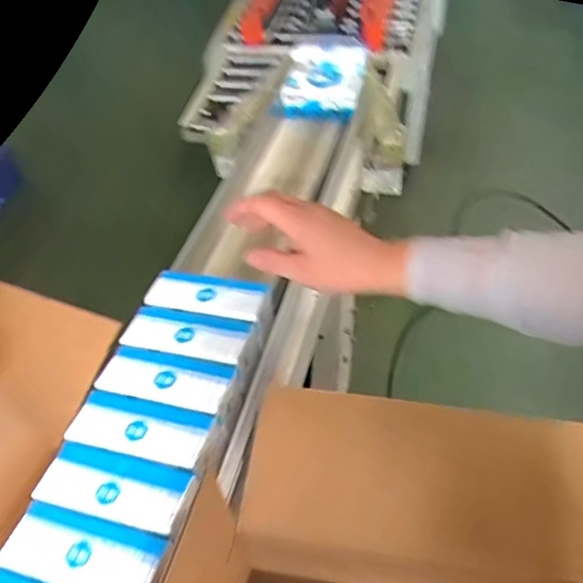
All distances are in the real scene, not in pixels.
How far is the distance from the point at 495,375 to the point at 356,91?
1035 mm

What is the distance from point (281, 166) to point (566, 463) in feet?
1.994

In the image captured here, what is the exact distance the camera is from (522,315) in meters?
0.442

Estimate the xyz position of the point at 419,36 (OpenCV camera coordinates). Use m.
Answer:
(0.411, -0.819, 1.812)

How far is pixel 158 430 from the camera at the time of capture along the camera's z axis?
1.794ft

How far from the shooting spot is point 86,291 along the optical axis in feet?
7.752

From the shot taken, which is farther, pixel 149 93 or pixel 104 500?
pixel 149 93

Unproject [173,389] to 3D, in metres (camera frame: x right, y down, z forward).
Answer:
(-0.122, 0.100, 0.580)

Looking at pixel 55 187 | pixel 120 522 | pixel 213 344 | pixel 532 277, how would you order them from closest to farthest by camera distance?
pixel 532 277 → pixel 120 522 → pixel 213 344 → pixel 55 187

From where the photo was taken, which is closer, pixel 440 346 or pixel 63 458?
pixel 63 458

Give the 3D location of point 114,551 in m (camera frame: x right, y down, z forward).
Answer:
(-0.150, 0.221, 0.480)

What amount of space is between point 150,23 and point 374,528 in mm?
1667

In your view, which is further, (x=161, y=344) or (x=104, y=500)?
(x=161, y=344)

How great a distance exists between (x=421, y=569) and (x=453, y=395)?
128.5 centimetres

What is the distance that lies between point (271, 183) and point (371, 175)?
16.4cm

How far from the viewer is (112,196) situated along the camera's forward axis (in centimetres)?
211.3

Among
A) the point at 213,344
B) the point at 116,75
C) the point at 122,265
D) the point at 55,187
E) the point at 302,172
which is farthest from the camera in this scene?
the point at 122,265

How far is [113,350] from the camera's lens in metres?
0.618

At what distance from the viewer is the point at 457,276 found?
17.12 inches

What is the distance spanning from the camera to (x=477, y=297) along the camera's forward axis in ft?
1.468

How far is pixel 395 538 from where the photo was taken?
1.695 ft

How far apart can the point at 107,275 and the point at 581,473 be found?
81.91 inches

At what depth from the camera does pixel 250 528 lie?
530 millimetres
